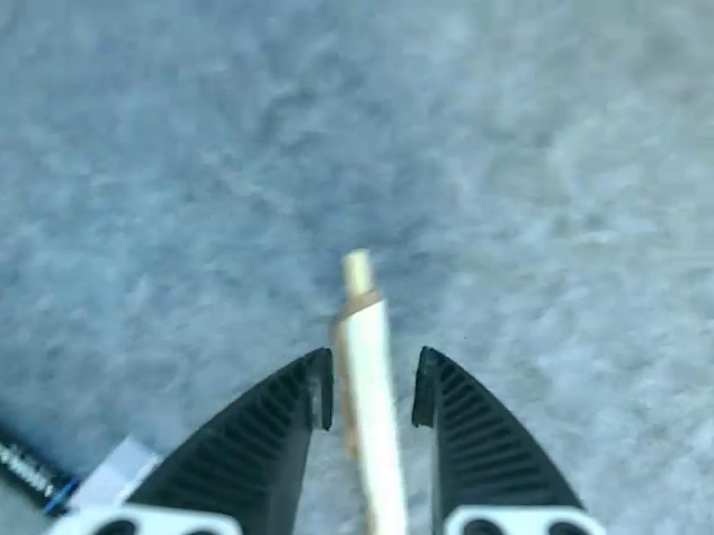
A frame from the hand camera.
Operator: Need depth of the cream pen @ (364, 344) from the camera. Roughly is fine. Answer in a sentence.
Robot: The cream pen @ (364, 344) has a depth from the camera of 14 cm.
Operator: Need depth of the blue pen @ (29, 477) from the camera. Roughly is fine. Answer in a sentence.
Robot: The blue pen @ (29, 477) has a depth from the camera of 14 cm.
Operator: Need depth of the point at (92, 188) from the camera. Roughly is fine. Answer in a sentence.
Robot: The point at (92, 188) has a depth from the camera of 13 cm.
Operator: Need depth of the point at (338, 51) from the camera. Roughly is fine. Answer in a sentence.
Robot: The point at (338, 51) has a depth from the camera of 13 cm.
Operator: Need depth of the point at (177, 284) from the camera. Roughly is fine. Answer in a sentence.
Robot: The point at (177, 284) has a depth from the camera of 14 cm.
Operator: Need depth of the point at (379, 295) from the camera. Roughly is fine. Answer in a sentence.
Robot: The point at (379, 295) has a depth from the camera of 14 cm.
